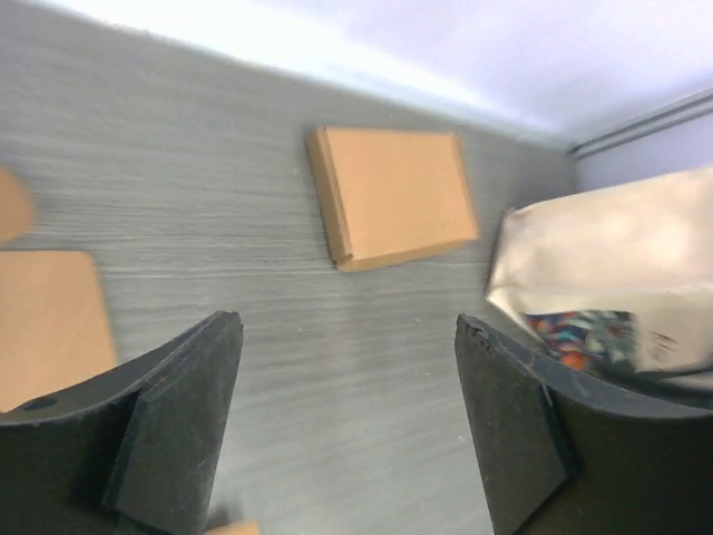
width of the box at column 392, row 186 in scene = 14.3 centimetres
distance the cardboard at column 56, row 337 to the box at column 392, row 186 = 32.7 centimetres
farther object (the box at column 392, row 186 | the cardboard at column 56, row 337) = The box
